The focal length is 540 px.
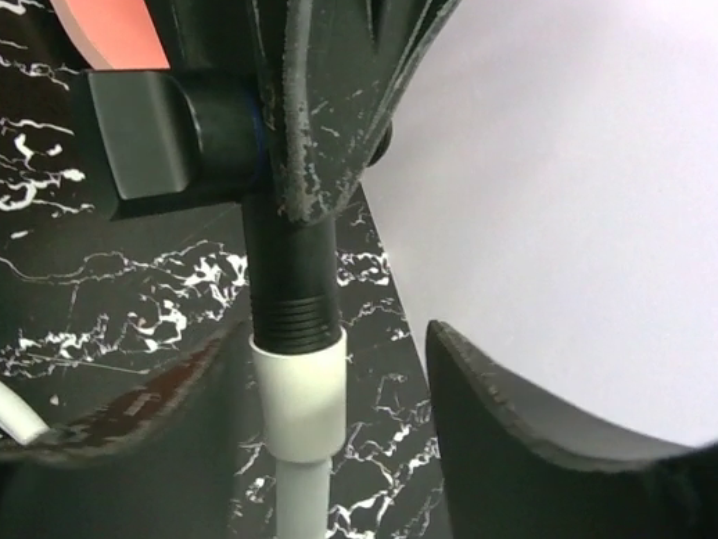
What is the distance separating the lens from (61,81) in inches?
14.86

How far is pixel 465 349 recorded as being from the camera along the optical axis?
0.118 m

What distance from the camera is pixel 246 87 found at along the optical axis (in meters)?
0.099

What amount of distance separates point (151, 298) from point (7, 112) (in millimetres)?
152

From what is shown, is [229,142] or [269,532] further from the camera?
[269,532]

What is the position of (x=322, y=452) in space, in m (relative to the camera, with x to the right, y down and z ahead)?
(-0.009, 0.044, 0.130)

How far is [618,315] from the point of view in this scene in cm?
52.4

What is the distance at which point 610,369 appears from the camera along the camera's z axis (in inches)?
20.98

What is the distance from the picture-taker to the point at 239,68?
10.6 cm

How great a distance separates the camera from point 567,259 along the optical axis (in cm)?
54.5

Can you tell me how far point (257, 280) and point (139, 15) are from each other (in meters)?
0.392

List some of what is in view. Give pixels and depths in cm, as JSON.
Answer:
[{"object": "white collar", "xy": [297, 396], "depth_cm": 12.3}]

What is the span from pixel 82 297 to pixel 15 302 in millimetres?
40

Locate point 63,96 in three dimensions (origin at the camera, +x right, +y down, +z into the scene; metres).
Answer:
(-0.211, -0.123, 0.374)

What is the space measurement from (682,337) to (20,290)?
528 mm

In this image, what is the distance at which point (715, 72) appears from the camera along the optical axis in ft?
1.517

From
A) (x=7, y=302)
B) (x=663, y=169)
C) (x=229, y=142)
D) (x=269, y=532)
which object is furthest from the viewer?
(x=663, y=169)

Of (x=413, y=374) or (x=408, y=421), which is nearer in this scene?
(x=408, y=421)
